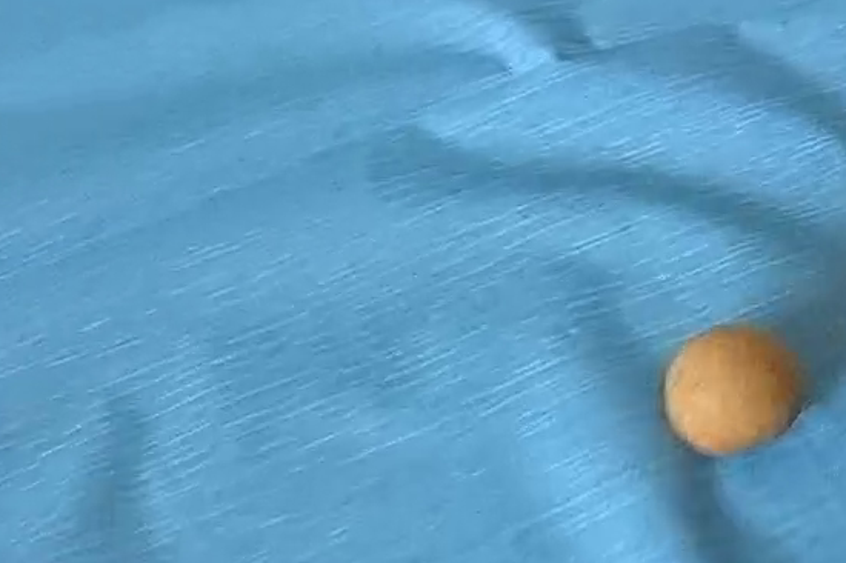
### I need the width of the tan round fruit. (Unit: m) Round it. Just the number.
0.03

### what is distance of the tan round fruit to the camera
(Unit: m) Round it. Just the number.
0.22

